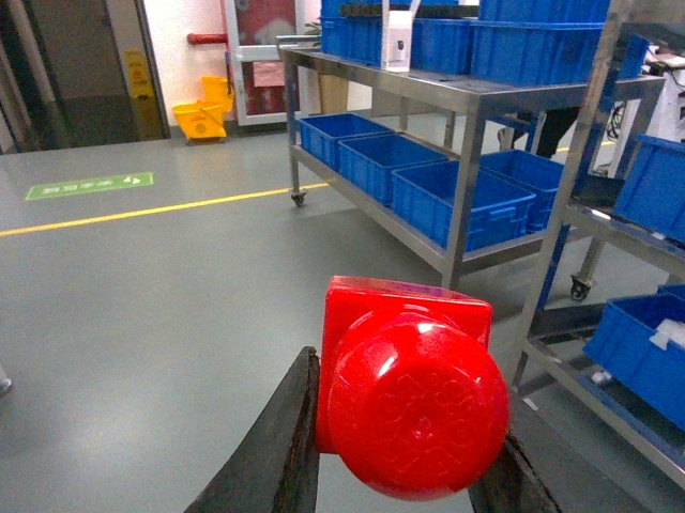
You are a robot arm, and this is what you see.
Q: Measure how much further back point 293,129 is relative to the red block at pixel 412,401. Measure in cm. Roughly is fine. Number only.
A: 239
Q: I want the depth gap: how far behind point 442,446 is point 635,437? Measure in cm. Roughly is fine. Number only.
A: 90
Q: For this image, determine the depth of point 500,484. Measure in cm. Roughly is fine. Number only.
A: 7
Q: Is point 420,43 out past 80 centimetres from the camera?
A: yes
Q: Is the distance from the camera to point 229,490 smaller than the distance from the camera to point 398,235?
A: yes
